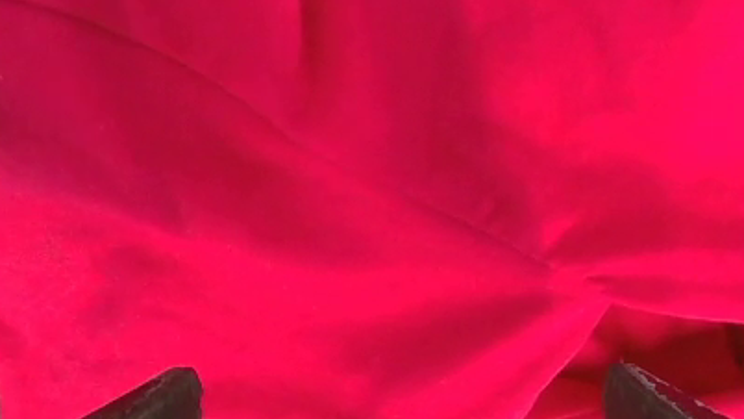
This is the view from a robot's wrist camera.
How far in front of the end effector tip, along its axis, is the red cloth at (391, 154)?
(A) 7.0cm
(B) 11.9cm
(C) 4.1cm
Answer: C
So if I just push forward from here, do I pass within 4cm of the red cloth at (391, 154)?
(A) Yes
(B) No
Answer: A
